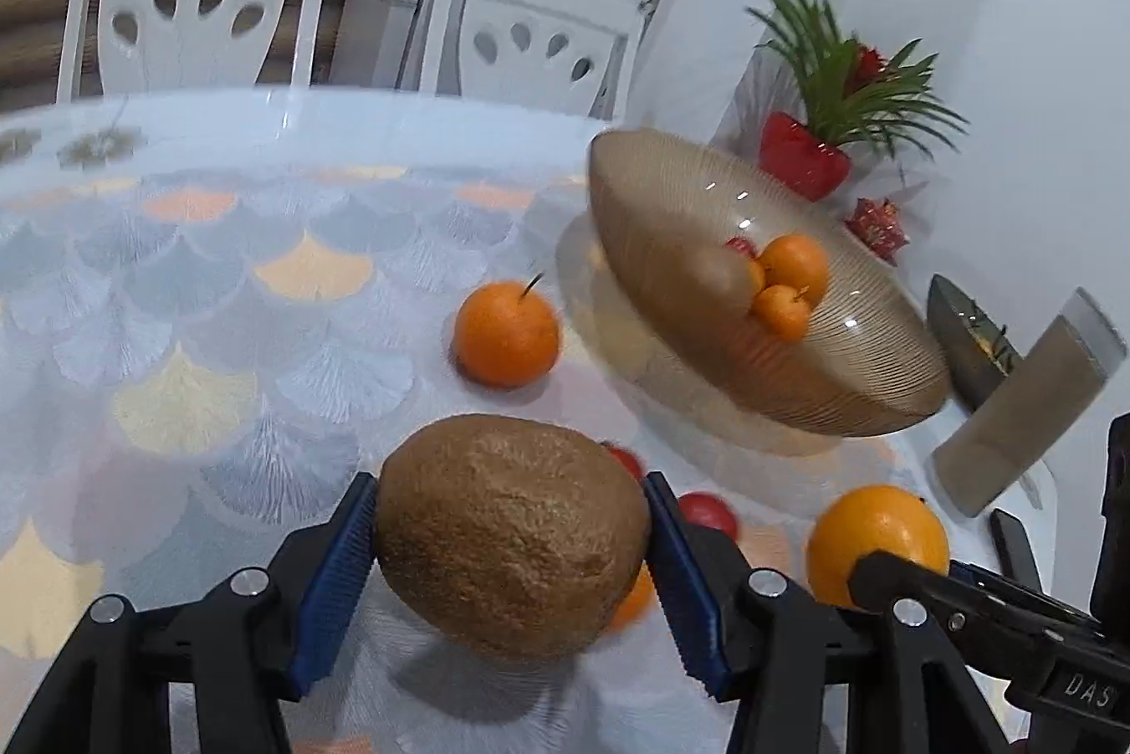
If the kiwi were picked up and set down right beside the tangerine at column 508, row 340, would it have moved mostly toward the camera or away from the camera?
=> away from the camera
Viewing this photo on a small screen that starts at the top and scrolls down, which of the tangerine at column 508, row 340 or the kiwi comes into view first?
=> the tangerine
